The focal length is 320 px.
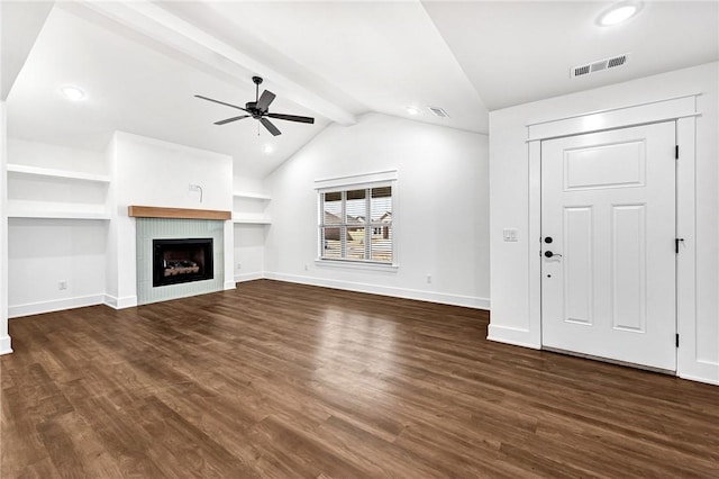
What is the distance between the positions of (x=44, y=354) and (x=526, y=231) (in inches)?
195

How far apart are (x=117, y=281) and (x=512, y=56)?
5.91m

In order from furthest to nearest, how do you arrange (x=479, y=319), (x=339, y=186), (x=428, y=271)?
1. (x=339, y=186)
2. (x=428, y=271)
3. (x=479, y=319)

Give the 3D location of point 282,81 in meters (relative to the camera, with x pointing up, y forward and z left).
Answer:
(2.20, 4.45, 1.07)

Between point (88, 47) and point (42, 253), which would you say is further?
point (42, 253)

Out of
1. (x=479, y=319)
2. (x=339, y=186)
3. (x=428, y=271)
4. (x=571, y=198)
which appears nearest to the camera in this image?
(x=571, y=198)

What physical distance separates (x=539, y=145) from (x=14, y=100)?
6189mm

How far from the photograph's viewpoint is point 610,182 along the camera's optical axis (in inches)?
112

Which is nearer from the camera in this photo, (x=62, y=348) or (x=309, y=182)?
(x=62, y=348)

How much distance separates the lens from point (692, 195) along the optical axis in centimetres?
252

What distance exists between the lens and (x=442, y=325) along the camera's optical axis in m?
4.02

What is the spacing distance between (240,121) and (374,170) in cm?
251

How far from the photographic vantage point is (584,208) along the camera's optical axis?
2965 millimetres

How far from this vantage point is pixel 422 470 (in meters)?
1.59

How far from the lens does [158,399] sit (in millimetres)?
2273

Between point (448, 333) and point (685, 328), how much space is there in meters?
1.99

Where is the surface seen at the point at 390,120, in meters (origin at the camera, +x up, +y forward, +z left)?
(2.15, 5.77, -0.56)

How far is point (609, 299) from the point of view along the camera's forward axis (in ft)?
9.39

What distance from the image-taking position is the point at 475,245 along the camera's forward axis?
490 cm

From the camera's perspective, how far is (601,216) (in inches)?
114

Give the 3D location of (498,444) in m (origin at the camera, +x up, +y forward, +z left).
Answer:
(-1.14, 1.77, -0.77)

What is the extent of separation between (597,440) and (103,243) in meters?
6.73

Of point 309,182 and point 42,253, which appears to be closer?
point 42,253
